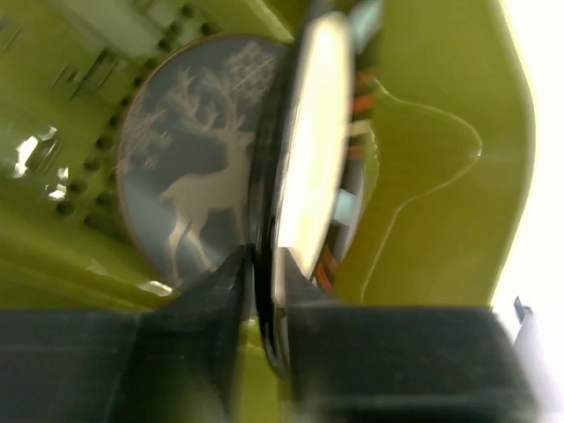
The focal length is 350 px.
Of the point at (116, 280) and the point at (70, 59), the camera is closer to the point at (70, 59).
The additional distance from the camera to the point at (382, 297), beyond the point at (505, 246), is 51 mm.
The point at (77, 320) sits 34 mm from the camera.
